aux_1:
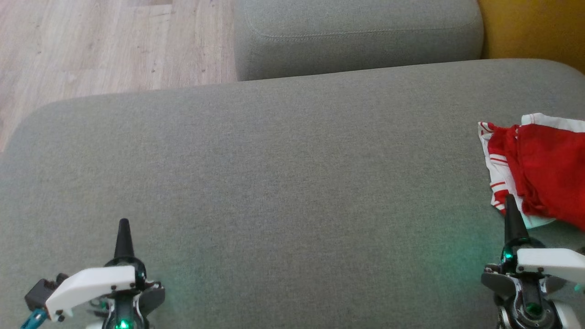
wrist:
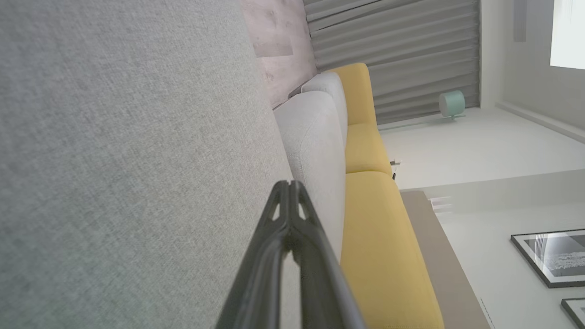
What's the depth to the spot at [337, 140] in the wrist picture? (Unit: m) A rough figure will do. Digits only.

1.26

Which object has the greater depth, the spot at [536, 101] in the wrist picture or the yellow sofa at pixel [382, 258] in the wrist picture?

spot at [536, 101] in the wrist picture

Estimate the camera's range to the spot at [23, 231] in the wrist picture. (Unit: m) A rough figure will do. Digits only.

0.08

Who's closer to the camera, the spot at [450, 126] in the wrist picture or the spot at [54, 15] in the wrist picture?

spot at [54, 15] in the wrist picture

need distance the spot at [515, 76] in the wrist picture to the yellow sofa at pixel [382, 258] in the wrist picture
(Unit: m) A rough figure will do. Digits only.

3.15

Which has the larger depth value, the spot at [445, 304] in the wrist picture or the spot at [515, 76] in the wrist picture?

spot at [515, 76] in the wrist picture

